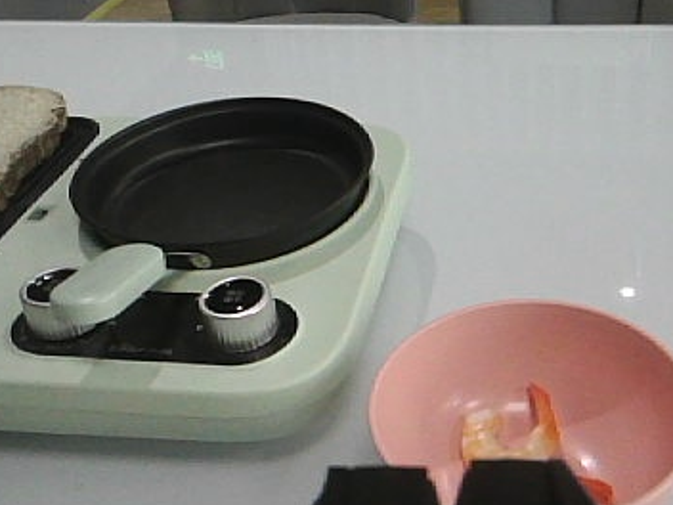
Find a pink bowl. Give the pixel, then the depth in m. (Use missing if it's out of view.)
x=643, y=389, 0.392 m
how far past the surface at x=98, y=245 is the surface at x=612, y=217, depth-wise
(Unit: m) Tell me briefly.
Depth difference is 0.079 m.
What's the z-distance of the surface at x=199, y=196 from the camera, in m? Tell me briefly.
It's about 0.546 m away.
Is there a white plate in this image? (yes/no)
no
